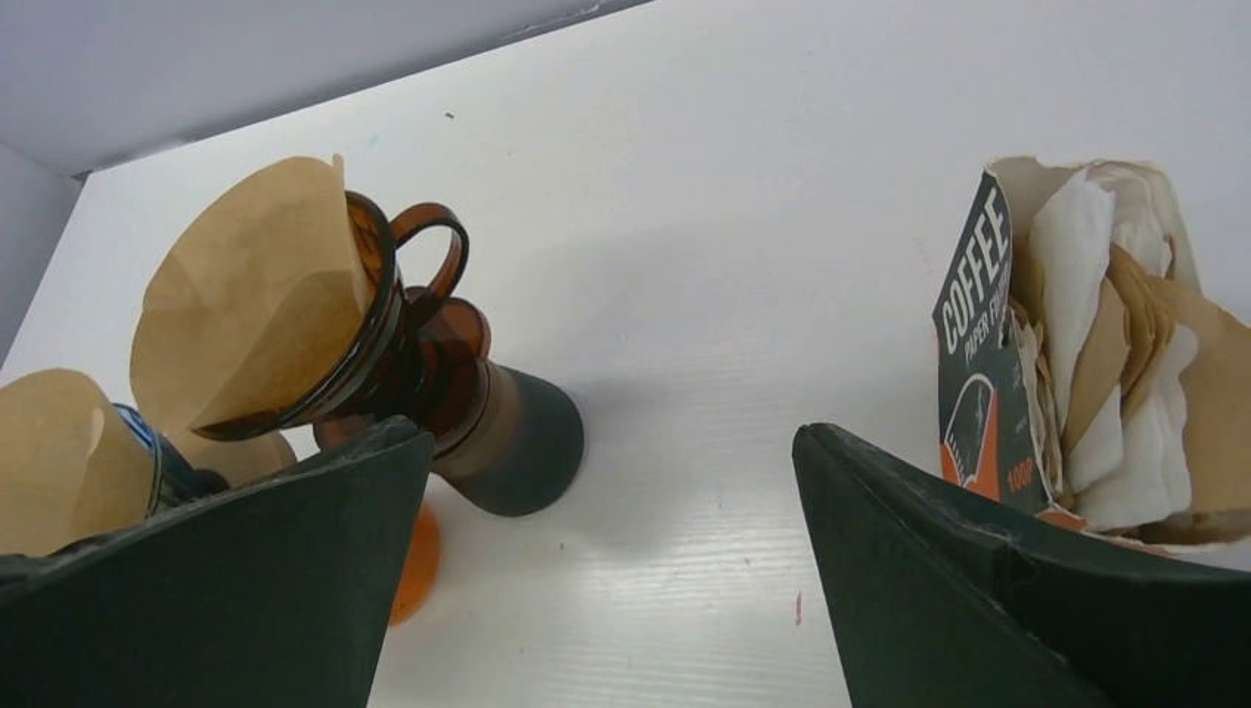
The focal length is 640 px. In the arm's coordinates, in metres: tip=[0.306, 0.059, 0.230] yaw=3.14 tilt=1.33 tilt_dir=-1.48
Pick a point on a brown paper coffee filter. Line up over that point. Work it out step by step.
Brown paper coffee filter: at (258, 294)
Where the gripper would land: (759, 553)
Error right in the picture ≈ -0.134 m
Error up in the picture ≈ 0.066 m
Picture right, in the arm's axes = (cos(yaw), sin(yaw)) = (cos(3.14), sin(3.14)) = (-1.000, 0.002)
Picture up, in the arm's axes = (-sin(yaw), cos(yaw)) = (-0.002, -1.000)
Move = error right × picture right + error up × picture up = -0.134 × (-1.000, 0.002) + 0.066 × (-0.002, -1.000) = (0.134, -0.066) m
New position = tip + move = (0.306, 0.059) + (0.134, -0.066) = (0.440, -0.007) m
Distance to move = √(0.134² + (-0.066)²) = 0.149 m
Lined up before moving (within 0.02 m)? 0.149 ≥ 0.02, so no
